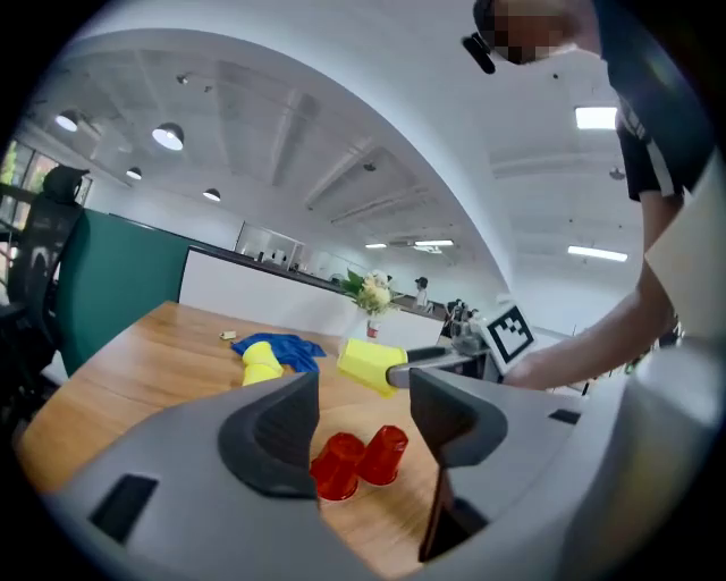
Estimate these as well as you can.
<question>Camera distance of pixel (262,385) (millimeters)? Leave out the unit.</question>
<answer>63</answer>
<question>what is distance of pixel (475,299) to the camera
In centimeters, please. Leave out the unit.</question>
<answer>415.8</answer>
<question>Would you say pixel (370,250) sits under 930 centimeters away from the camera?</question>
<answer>Yes.</answer>
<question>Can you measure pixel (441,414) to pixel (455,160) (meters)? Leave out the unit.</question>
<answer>2.070</answer>
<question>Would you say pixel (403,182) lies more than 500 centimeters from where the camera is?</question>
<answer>No.</answer>
